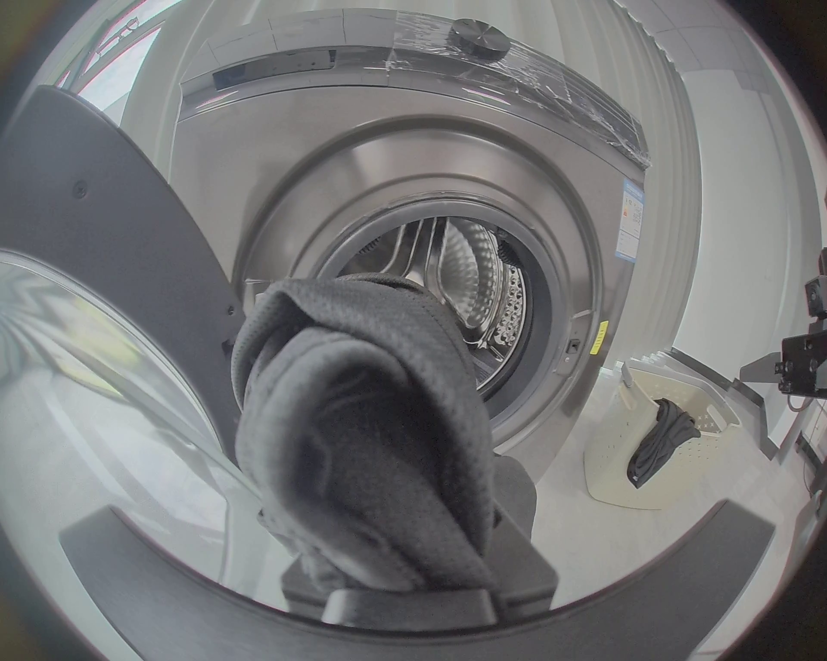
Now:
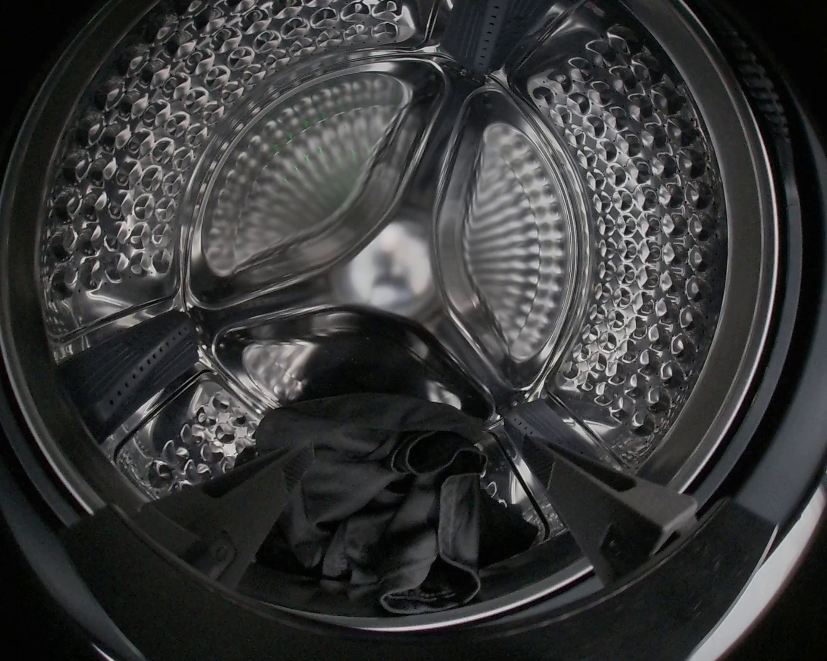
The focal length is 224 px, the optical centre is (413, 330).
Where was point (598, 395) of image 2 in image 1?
[509, 341]
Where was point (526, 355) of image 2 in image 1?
[473, 326]
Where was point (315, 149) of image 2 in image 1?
hidden
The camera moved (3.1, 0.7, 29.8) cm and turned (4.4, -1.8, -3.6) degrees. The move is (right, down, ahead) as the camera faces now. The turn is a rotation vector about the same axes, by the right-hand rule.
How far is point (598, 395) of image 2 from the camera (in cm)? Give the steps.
Same point in image 1: (509, 341)
Lens distortion: too large to triangulate
Estimated depth: about 20.8 cm
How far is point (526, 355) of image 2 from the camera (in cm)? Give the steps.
Same point in image 1: (473, 326)
Lens distortion: too large to triangulate
Estimated depth: about 27.1 cm
